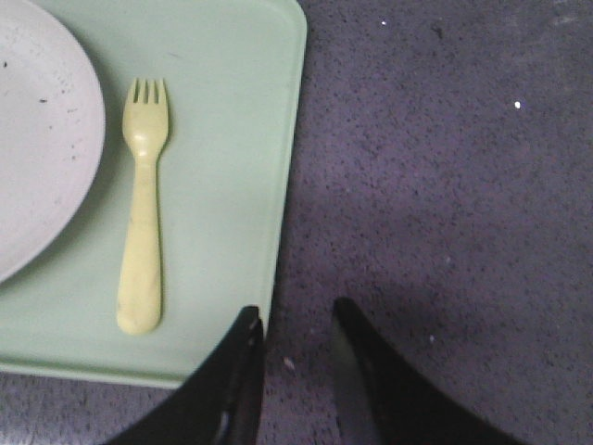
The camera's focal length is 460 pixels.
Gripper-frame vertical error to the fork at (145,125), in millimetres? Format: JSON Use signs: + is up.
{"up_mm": 23}
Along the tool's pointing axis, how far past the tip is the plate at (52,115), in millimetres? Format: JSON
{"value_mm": 176}
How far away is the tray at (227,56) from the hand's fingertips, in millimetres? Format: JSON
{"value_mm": 234}
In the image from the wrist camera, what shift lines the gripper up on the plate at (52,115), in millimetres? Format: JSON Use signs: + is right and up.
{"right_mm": -147, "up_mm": 29}
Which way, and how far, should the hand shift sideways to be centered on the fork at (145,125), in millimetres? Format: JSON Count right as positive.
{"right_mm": -94}
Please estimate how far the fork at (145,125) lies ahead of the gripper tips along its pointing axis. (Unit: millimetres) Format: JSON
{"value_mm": 178}
